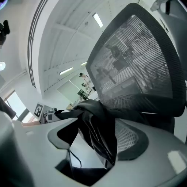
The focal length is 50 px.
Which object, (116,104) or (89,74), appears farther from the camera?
(89,74)

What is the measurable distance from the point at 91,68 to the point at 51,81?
385.9 cm

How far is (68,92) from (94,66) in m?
4.734

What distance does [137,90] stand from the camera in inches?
7.99

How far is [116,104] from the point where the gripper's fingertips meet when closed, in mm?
291

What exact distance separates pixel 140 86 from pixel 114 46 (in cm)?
20.6

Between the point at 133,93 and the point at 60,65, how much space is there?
343.6 centimetres

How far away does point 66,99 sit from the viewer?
4.166 m

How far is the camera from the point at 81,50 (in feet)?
10.006

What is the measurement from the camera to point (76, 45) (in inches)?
89.11

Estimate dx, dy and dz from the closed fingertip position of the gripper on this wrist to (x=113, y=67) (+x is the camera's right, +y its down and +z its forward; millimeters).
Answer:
(102, -182, 148)

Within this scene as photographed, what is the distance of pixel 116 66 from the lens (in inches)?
9.42

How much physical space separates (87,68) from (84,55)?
15.908 feet

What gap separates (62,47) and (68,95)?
3.514 metres

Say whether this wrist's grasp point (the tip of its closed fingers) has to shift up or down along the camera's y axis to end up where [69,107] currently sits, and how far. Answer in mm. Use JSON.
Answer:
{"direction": "down", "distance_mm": 1012}

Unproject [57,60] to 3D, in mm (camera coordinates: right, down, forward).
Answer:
(-1742, -1536, 2148)

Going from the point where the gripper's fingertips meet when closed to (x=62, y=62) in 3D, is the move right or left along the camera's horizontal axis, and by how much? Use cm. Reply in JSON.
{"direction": "left", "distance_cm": 167.7}

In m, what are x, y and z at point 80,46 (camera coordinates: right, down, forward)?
(-0.795, -2.744, 2.660)

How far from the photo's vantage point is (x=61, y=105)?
12.199 ft

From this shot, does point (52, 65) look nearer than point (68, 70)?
Yes

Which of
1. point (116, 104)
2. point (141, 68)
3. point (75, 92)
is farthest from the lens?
point (75, 92)

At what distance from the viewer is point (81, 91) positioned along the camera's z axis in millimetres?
4830

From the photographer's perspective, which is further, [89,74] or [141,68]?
[89,74]

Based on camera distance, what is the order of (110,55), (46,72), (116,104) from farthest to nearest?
(46,72) → (116,104) → (110,55)

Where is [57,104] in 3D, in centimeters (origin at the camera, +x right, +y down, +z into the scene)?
(-256.4, 77.4, 356.6)

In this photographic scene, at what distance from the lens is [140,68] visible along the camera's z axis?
151 mm

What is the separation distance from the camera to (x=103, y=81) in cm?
36.0
